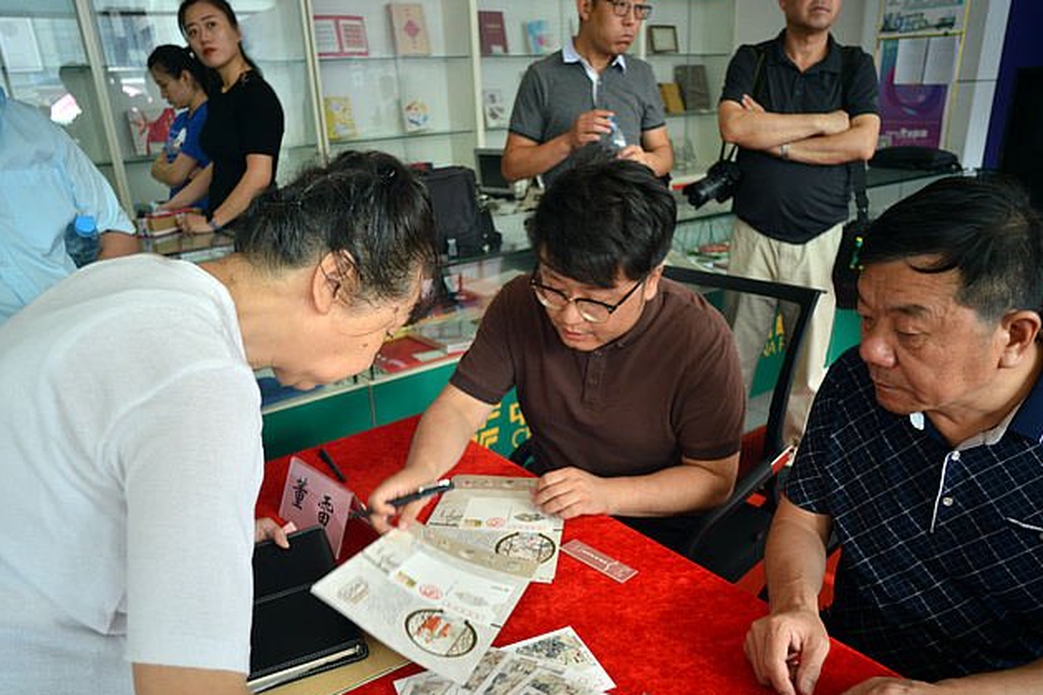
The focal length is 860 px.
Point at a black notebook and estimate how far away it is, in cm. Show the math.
Location: (295, 614)
Endpoints: (294, 534), (299, 679)
Span in the image = sqrt((299 - 294)^2 + (679 - 534)^2) = 145 px
Real span: about 16.5 cm
Depth = focal length * real span / span in the image = 860 * 16.5 / 145 = 97.9 cm
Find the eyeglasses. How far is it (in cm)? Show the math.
Location: (581, 304)
Endpoints: (533, 291), (619, 307)
Span in the image = sqrt((619 - 533)^2 + (307 - 291)^2) = 87 px
Real span: about 12.5 cm
Depth = focal length * real span / span in the image = 860 * 12.5 / 87 = 123.6 cm
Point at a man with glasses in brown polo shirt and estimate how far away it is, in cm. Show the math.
Location: (599, 369)
Endpoints: (576, 515), (625, 163)
Span in the image = sqrt((625 - 576)^2 + (515 - 163)^2) = 355 px
Real span: about 53.8 cm
Depth = focal length * real span / span in the image = 860 * 53.8 / 355 = 130.3 cm
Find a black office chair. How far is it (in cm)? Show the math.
Location: (738, 518)
Endpoints: (725, 578), (761, 282)
Span in the image = sqrt((761 - 725)^2 + (578 - 282)^2) = 298 px
Real span: about 46.9 cm
Depth = focal length * real span / span in the image = 860 * 46.9 / 298 = 135.3 cm
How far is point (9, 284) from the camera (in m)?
1.33
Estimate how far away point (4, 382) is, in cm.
68.2
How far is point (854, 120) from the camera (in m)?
2.11
